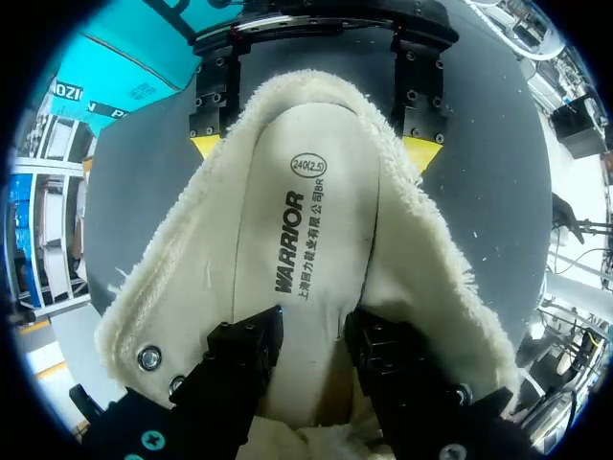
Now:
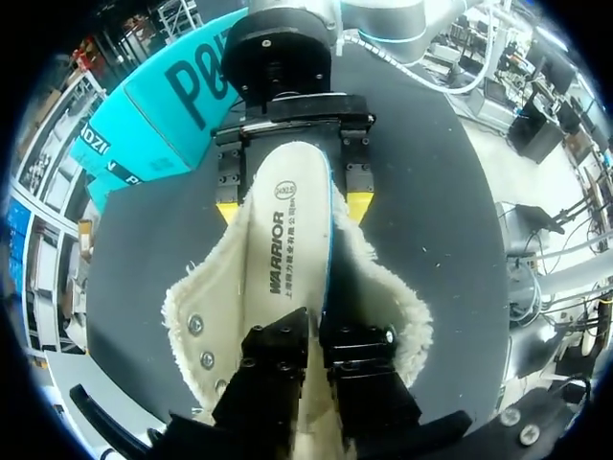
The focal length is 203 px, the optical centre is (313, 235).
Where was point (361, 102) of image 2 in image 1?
[439, 9]
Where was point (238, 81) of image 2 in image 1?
moved
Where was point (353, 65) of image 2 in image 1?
out of view
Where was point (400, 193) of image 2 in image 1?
[461, 149]
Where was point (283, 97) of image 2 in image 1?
out of view
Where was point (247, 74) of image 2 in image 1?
out of view
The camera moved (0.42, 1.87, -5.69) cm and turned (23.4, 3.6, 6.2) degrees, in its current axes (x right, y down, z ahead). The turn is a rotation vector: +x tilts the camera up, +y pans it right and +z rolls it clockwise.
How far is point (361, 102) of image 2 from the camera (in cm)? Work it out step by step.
Match in image 1: (439, 9)
Lens distortion: too large to triangulate
Depth by eye ≈ 12.1 cm
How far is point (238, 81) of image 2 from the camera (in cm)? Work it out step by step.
Match in image 1: it moved, so can't triangulate
Depth by eye ≈ 10.2 cm
